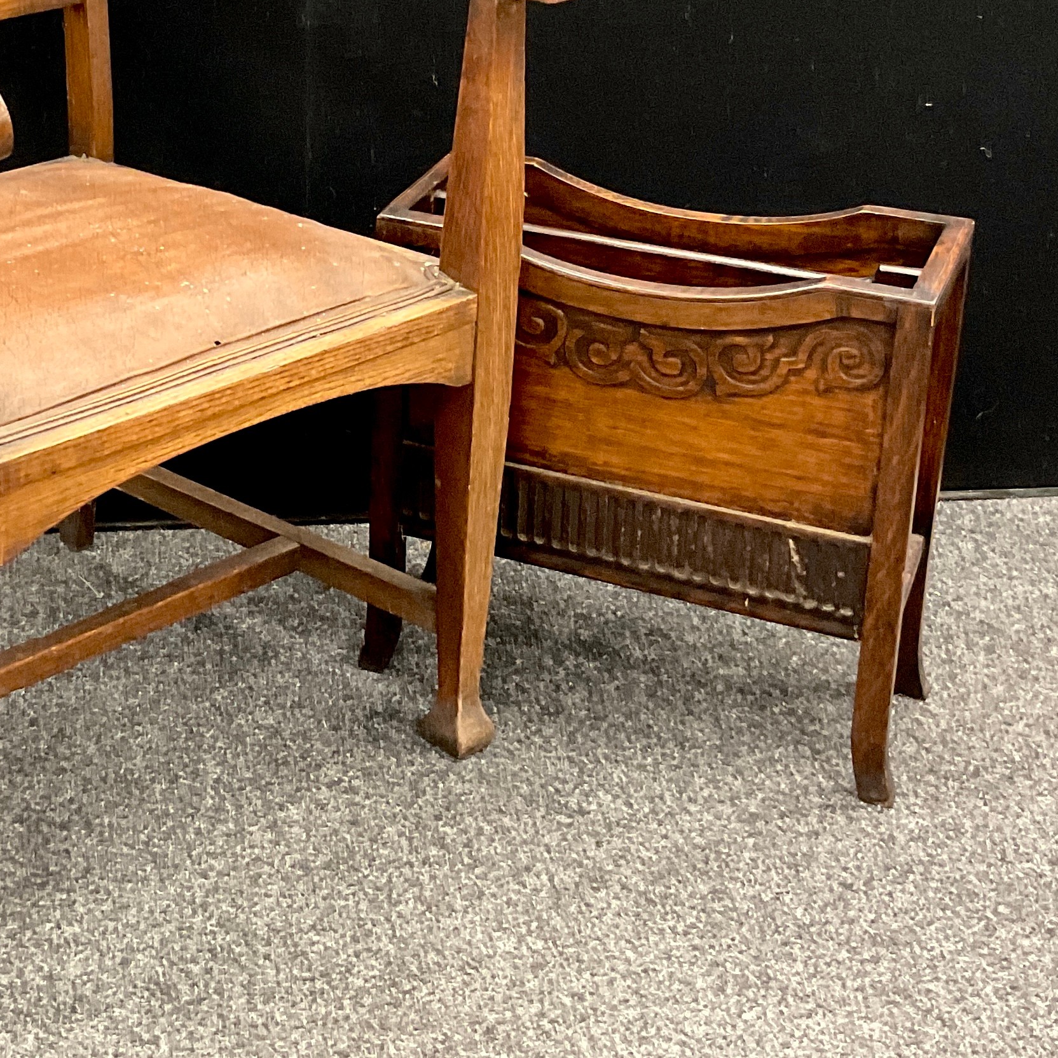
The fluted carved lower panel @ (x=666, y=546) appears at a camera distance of two hundred eighteen centimetres.
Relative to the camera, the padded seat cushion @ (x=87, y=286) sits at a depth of one hundred ninety-nine centimetres.
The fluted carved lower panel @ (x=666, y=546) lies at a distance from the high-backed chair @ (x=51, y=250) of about fifty-seven centimetres.
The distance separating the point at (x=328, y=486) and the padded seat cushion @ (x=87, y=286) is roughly seventy-four centimetres.
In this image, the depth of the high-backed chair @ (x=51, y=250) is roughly two hundred five centimetres.
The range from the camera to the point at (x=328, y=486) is two hundred sixty-seven centimetres.
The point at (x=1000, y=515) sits two hundred sixty-five centimetres from the camera.
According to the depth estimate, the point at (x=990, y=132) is two hundred fifty-six centimetres from the camera.
